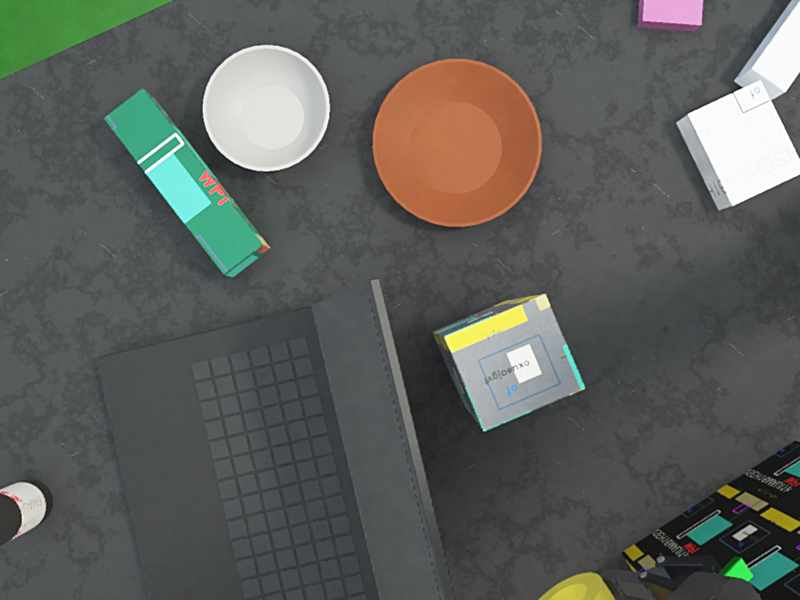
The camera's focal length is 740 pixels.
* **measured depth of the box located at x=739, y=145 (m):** 0.68
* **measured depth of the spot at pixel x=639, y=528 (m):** 0.70
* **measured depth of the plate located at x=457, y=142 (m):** 0.71
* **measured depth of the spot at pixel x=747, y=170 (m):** 0.68
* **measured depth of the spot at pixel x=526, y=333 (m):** 0.52
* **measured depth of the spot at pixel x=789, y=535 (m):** 0.57
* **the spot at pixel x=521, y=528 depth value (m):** 0.70
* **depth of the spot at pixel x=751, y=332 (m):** 0.71
